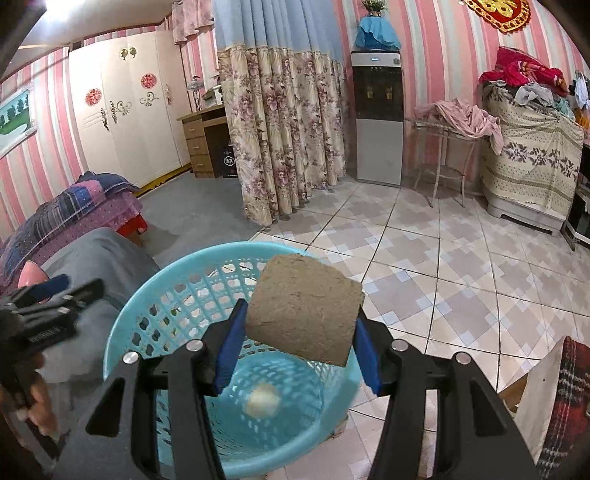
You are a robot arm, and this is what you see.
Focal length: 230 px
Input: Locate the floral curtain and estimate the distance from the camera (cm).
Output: <280, 140>, 103.6 cm
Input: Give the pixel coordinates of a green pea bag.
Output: Not in frame.
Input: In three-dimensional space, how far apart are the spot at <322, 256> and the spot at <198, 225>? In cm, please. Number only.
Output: 86.6
